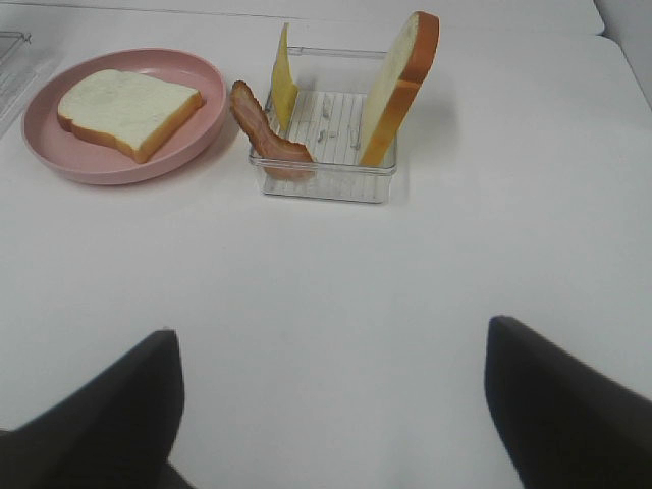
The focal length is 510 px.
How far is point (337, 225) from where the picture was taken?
45.4 cm

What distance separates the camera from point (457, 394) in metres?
0.354

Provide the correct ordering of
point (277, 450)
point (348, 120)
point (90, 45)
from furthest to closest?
point (90, 45) > point (348, 120) > point (277, 450)

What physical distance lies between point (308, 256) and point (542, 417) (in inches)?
13.48

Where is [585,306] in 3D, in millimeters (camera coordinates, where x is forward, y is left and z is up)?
(398, -200, -63)

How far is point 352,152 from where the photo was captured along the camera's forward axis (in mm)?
517

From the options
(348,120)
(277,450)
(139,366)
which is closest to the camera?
(139,366)

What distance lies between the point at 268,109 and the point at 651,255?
1.190 ft

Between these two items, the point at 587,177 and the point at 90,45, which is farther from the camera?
the point at 90,45

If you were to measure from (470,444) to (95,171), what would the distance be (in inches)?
15.96

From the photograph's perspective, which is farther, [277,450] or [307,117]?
[307,117]

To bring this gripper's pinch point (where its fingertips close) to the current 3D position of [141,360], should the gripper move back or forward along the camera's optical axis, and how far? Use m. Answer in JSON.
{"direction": "back", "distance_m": 0.022}

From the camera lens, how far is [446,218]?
45.8 centimetres

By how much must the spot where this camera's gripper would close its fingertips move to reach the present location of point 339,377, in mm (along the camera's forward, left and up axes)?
(242, -9, -77)

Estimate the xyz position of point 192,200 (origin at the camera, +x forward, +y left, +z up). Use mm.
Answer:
(477, 126, 23)

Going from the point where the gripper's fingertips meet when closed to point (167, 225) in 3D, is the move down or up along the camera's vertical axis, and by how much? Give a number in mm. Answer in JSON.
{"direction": "up", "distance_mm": 31}

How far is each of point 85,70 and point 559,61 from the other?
549mm

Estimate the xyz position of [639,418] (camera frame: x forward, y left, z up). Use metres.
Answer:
(0.076, -0.046, -0.028)

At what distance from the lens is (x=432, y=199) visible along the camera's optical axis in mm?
474

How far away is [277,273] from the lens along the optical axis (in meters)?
0.421

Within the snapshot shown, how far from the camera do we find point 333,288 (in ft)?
1.348

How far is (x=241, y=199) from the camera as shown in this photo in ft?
1.565

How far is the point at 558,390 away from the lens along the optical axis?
0.089 meters

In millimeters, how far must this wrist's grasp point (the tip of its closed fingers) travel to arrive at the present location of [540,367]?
47

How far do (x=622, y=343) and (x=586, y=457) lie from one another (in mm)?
348

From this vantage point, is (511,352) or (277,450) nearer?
(511,352)

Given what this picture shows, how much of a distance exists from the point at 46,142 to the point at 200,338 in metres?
0.280
